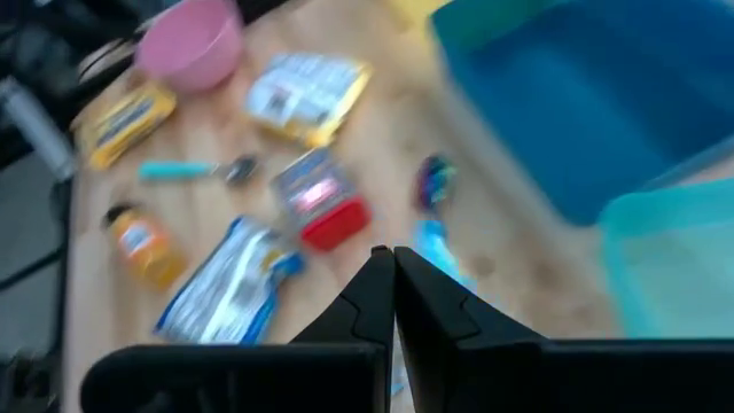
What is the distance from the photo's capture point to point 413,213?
14.16 inches

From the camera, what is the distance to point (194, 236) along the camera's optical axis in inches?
16.97

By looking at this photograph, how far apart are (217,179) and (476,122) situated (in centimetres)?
31.0

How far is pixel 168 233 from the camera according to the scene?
44.6 cm

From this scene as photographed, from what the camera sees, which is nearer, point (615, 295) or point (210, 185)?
point (615, 295)

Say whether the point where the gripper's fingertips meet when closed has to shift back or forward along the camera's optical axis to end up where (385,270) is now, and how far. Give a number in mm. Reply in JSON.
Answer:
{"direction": "back", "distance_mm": 19}

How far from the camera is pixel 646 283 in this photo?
0.274 m

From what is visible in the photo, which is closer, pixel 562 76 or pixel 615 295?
pixel 615 295

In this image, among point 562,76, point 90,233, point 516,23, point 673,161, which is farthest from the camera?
point 90,233

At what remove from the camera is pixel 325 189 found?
1.146ft

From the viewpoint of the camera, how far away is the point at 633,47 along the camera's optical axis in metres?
0.366

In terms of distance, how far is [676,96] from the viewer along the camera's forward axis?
13.04 inches

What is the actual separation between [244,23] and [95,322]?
0.470m

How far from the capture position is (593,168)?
1.071 ft

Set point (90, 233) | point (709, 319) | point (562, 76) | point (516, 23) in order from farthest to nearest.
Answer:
point (90, 233), point (516, 23), point (562, 76), point (709, 319)

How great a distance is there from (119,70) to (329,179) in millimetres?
512

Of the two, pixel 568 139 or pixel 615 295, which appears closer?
pixel 615 295

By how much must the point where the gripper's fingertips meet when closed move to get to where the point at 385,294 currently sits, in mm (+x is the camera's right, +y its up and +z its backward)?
(-6, 0, 32)

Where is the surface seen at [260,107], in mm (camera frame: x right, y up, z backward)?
(-120, 113, -434)

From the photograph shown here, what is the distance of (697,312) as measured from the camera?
25.6cm

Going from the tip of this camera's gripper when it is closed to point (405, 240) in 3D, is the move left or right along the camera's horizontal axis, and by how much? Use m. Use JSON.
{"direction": "right", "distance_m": 0.027}

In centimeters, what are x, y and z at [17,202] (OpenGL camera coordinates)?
(-193.0, 1.4, -206.7)

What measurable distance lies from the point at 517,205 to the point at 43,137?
2.166 feet

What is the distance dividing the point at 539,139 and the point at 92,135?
576mm

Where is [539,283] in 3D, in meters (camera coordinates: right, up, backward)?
(0.140, -0.063, -0.299)

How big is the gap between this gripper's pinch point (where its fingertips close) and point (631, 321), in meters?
0.243

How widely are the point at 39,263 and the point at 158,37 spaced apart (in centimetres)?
183.6
